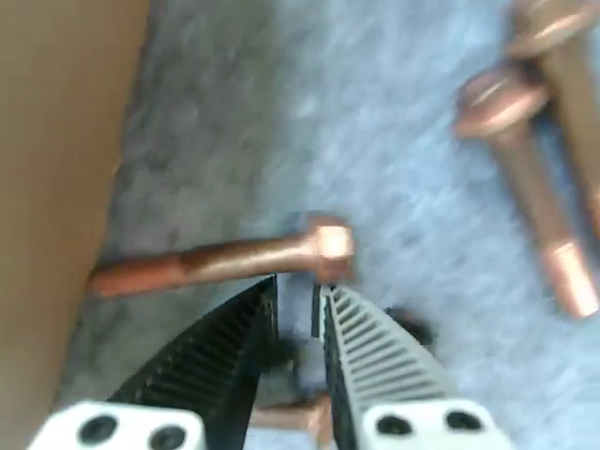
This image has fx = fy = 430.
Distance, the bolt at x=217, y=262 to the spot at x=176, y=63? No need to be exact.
approximately 2 in

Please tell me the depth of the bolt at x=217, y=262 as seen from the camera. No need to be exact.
approximately 4 in

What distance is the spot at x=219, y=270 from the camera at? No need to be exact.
approximately 4 in

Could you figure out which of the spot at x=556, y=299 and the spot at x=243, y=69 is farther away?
the spot at x=556, y=299

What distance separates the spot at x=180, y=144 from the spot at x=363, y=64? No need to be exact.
approximately 2 in

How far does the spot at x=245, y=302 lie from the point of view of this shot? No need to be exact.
approximately 4 in

